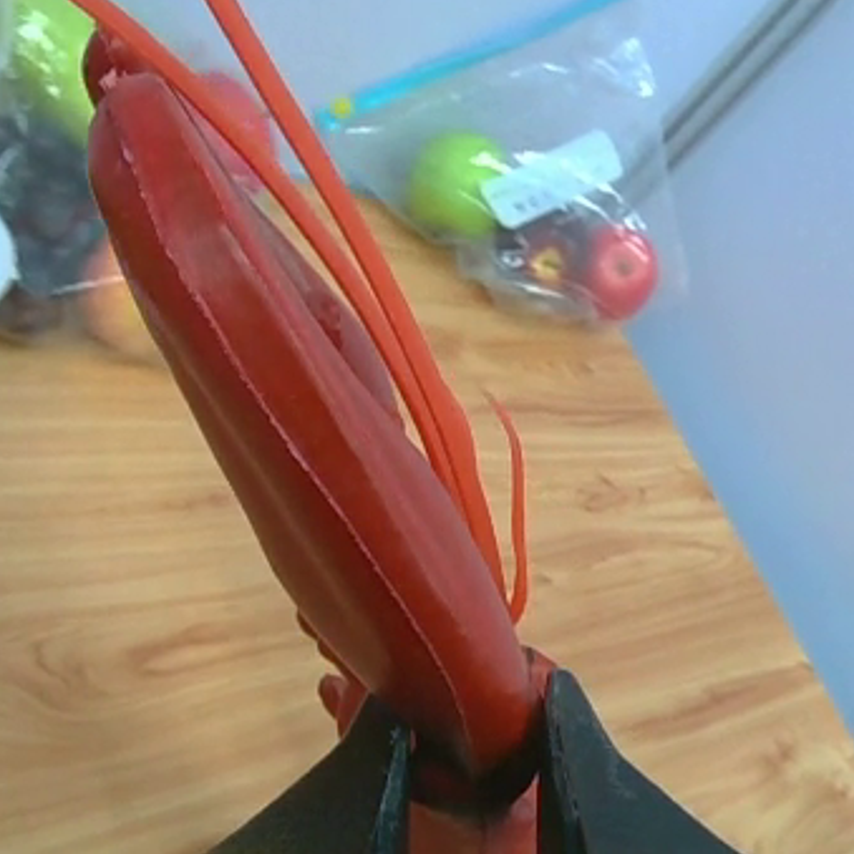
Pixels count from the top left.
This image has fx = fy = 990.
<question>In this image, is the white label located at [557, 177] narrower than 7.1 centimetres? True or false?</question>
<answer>True</answer>
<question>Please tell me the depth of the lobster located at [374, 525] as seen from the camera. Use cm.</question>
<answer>Approx. 10.6 centimetres</answer>
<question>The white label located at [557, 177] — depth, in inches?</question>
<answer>Approx. 29.2 inches</answer>
